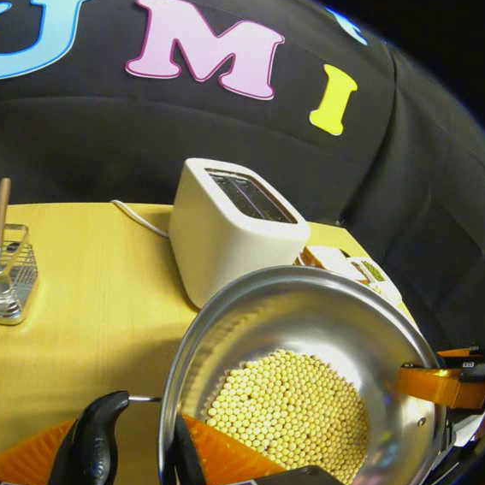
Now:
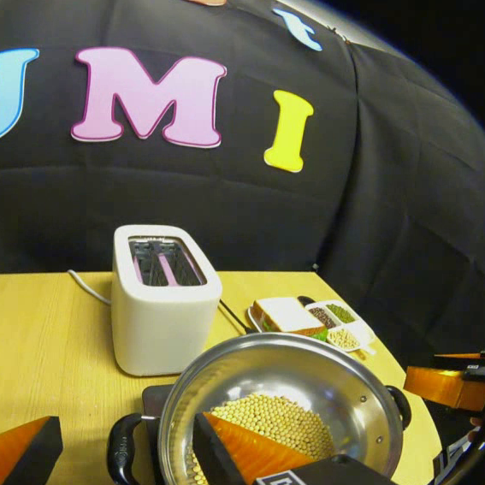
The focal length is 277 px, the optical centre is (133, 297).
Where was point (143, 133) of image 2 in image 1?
[200, 77]
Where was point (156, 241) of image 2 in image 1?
[231, 176]
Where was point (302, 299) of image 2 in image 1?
[342, 252]
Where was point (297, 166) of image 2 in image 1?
[337, 130]
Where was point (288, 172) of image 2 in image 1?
[329, 134]
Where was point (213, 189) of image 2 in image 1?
[261, 138]
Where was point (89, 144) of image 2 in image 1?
[144, 79]
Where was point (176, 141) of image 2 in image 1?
[232, 89]
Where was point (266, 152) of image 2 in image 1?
[312, 113]
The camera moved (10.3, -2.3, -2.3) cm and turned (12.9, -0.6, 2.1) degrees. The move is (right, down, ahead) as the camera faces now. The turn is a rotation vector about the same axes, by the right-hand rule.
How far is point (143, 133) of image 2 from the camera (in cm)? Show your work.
Match in image 1: (200, 77)
Lens distortion: too large to triangulate
Depth ≈ 49.1 cm
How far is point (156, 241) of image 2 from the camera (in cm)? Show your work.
Match in image 1: (231, 176)
Lens distortion: too large to triangulate
Depth ≈ 39.7 cm
